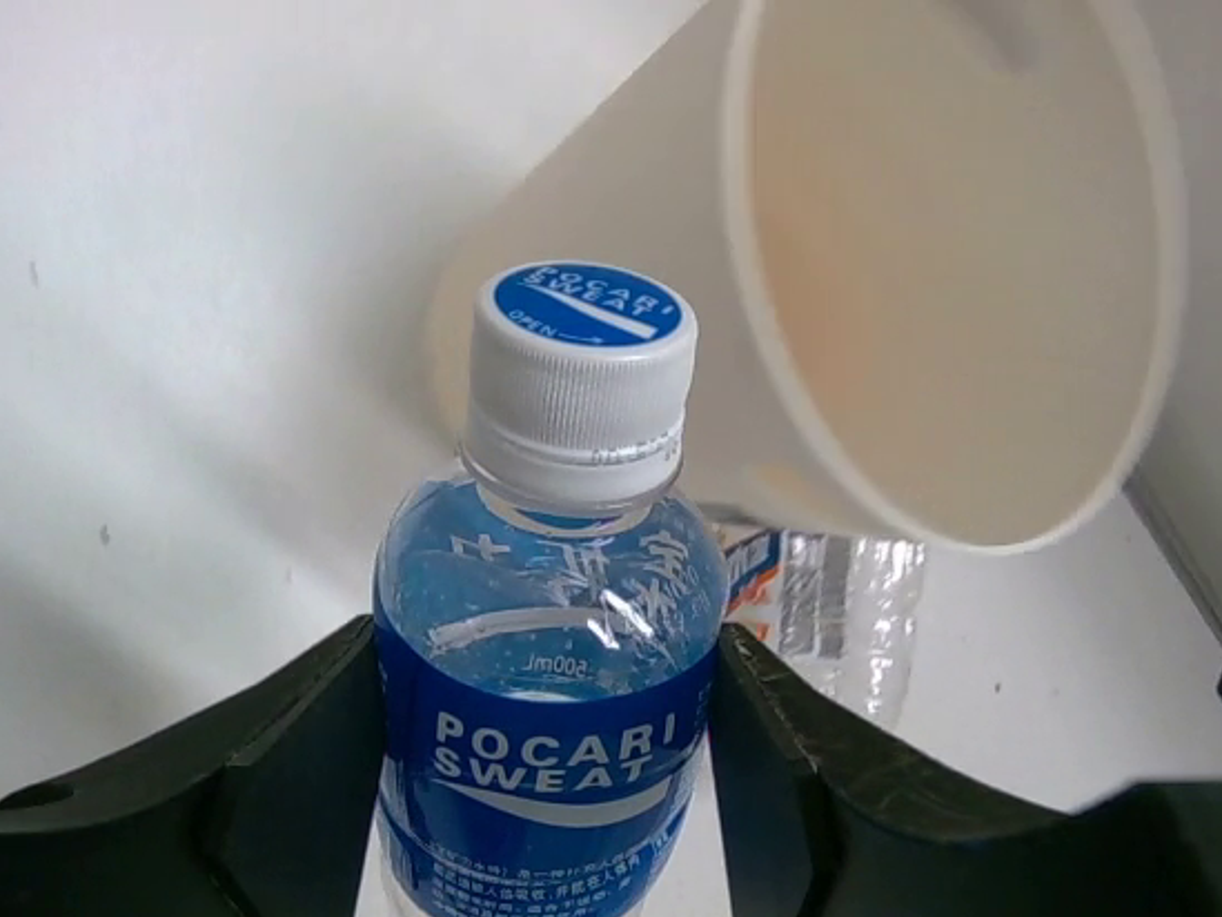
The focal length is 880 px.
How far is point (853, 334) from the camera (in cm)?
37.7
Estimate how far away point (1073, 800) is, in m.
0.69
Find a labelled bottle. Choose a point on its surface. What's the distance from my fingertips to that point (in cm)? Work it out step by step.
Where the fingertips would meet: pixel (548, 641), depth ≈ 14.9 cm
Labelled bottle: pixel (548, 579), depth ≈ 12.2 cm
Forward = object depth − fingertip depth = 12.2 − 14.9 = -2.7 cm
Right of the fingertips ≈ 0.1 cm
Down from the fingertips ≈ -1.2 cm
Distance = √(forward² + right² + down²) = √((-2.7)² + 0.1² + (-1.2)²) = 3.0 cm
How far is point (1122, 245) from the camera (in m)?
0.30
